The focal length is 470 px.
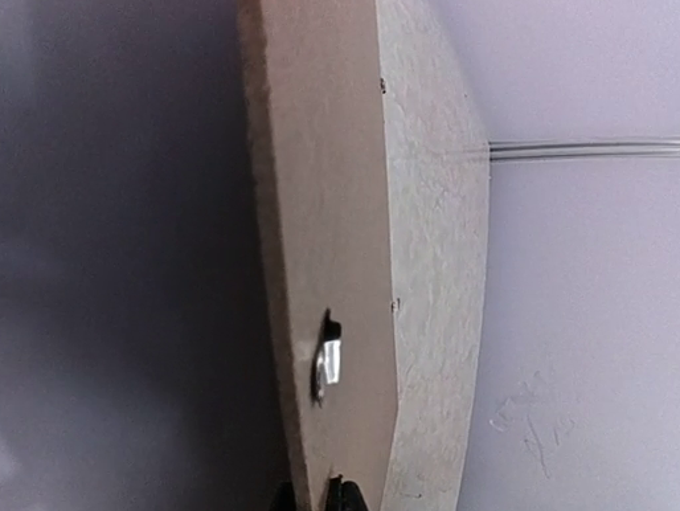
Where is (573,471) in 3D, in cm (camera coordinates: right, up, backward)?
(41.7, -37.4, -69.2)

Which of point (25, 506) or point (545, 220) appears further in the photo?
point (545, 220)

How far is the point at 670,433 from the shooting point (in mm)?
631

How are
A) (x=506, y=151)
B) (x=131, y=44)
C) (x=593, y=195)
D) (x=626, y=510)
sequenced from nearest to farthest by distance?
1. (x=131, y=44)
2. (x=626, y=510)
3. (x=593, y=195)
4. (x=506, y=151)

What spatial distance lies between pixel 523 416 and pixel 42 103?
84.2cm

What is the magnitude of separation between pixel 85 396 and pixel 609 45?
2.500 ft

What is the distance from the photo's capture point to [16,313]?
0.415 ft

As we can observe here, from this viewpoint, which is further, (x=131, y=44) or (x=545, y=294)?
(x=545, y=294)

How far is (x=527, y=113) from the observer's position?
792mm

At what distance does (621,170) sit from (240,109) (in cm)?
85.3

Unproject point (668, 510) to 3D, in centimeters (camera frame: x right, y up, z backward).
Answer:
(57.9, -43.0, -58.5)

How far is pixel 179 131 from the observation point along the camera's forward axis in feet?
0.632

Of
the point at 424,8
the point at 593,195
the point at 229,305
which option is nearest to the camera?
the point at 229,305

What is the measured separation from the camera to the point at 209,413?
0.208 meters

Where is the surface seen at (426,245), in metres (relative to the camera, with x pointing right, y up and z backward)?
(0.094, 0.011, -0.502)

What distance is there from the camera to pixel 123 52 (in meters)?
0.164

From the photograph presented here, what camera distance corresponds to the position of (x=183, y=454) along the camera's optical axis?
190 millimetres

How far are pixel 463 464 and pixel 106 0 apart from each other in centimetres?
77.8

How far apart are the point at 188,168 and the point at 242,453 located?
147 mm

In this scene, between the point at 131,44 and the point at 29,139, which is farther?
the point at 131,44

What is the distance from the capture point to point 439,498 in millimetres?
594

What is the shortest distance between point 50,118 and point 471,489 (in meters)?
0.859

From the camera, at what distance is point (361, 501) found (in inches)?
3.12
